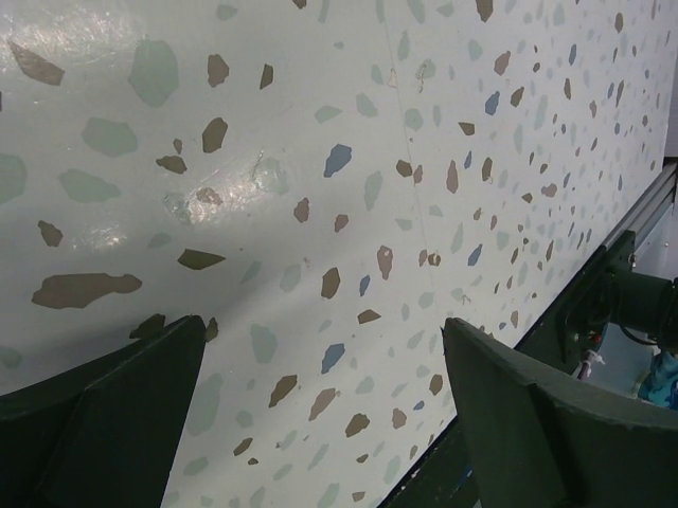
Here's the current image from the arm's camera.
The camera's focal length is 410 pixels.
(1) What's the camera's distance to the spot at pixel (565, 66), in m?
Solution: I'd estimate 0.322 metres.
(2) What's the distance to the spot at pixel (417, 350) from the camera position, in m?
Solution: I'd say 0.273 metres.
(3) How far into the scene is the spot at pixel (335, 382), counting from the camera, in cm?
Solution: I'd say 22.7 centimetres.
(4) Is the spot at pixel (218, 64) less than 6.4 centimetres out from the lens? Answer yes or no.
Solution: no
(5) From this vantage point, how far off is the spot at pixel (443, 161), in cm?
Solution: The depth is 24.7 centimetres.
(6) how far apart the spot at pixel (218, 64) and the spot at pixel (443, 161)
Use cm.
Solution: Roughly 14.4 centimetres in a straight line.
